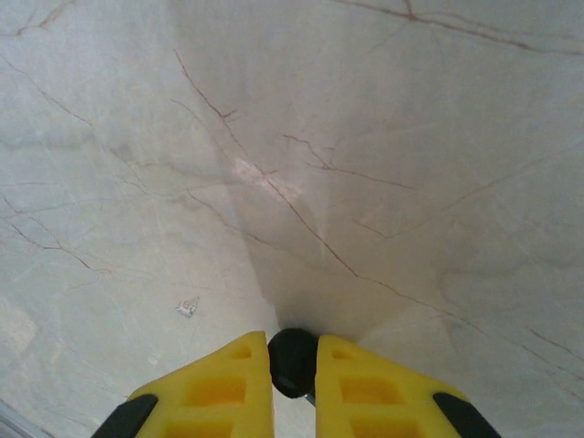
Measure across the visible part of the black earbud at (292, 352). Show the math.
Real size: about 1.7 cm
Edges: (290, 397), (294, 327)
Size in pixels = sqrt((294 - 290)^2 + (397 - 327)^2) = 70 px
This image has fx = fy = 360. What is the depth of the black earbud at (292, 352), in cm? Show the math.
Distance = focal length * real size / size in pixels = 360 * 1.7 / 70 = 8.7 cm
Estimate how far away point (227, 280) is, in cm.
9.6
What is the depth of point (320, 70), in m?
0.064
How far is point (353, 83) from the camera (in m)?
0.063
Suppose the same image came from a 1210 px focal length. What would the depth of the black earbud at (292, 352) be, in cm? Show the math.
Distance = focal length * real size / size in pixels = 1210 * 1.7 / 70 = 29.4 cm
